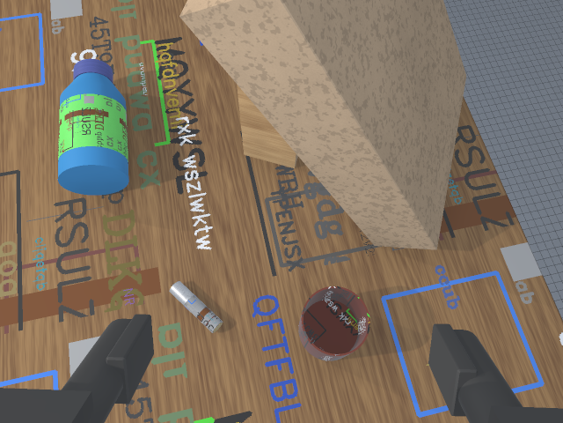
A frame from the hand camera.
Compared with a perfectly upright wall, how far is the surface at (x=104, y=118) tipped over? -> About 54 deg
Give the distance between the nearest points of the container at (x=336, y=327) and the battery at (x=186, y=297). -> About 2.1 inches
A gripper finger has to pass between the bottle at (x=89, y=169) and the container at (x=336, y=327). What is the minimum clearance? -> About 6.4 inches
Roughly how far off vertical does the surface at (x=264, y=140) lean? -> About 0 deg
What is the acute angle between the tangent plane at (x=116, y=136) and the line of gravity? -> About 31 deg
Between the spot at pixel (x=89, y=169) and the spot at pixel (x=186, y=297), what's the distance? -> About 4.5 inches
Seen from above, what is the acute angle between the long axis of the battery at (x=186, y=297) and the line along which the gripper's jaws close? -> About 40 deg
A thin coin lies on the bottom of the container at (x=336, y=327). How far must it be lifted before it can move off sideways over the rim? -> About 1.4 inches
